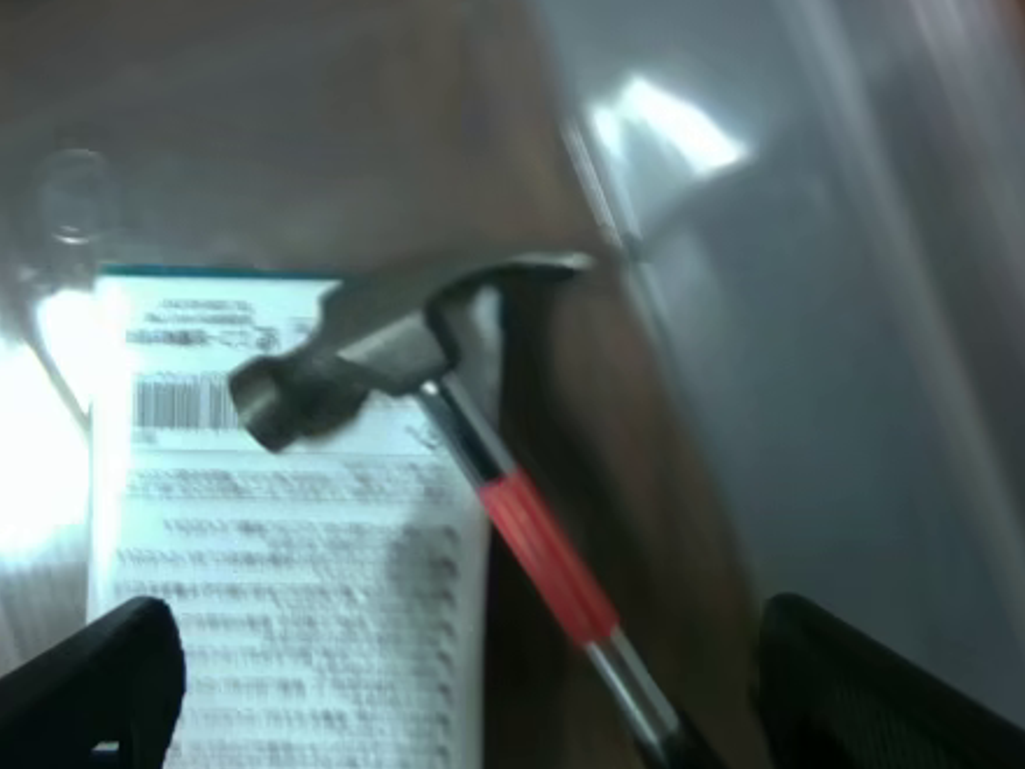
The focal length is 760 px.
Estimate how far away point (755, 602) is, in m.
0.164
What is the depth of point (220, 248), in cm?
16.5
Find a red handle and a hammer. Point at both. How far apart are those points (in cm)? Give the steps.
Red handle: at (532, 532), depth ≈ 12.9 cm
Hammer: at (380, 348), depth ≈ 13.1 cm
Offset in the image plane ≈ 4.1 cm
Depth offset = 13.1 - 12.9 = 0.2 cm
Distance = √(offset in the image plane² + depth offset²) = √(4.1² + 0.2²) = 4.1 cm
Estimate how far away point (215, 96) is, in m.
0.165
